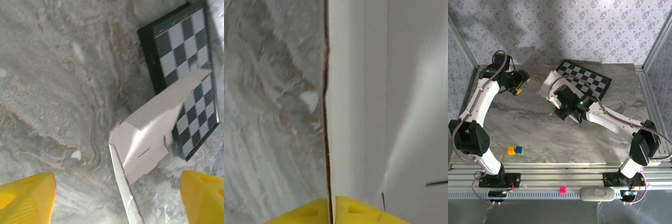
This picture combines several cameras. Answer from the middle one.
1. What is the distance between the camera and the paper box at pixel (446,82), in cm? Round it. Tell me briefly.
25 cm, roughly.
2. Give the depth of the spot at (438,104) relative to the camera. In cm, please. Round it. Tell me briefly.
Somewhere near 25 cm.
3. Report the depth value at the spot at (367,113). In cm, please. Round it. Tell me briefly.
About 24 cm from the camera.
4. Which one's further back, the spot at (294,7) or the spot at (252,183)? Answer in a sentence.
The spot at (294,7) is further.
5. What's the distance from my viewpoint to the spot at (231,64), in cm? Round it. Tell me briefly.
Approximately 26 cm.
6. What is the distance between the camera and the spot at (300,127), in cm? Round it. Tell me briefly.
Roughly 27 cm.
